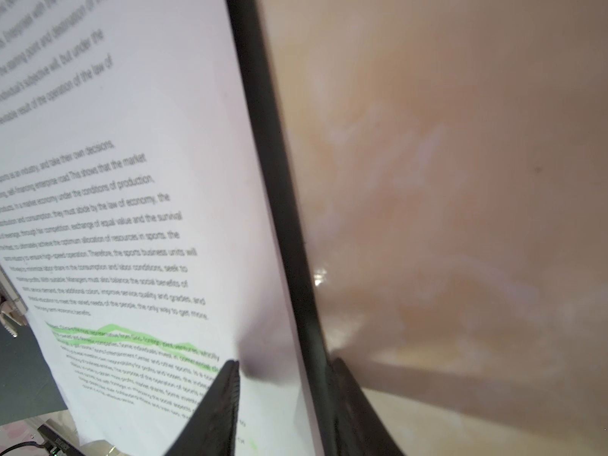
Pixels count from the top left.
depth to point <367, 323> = 7 cm
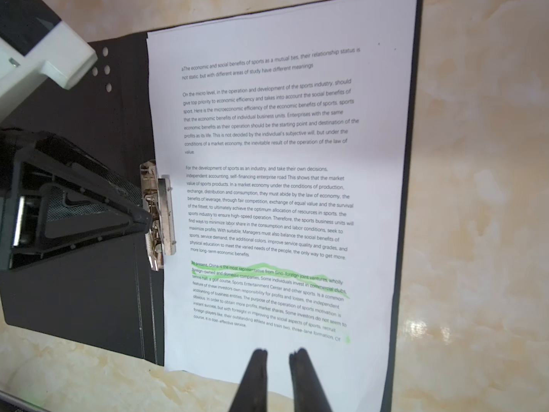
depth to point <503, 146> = 17 cm
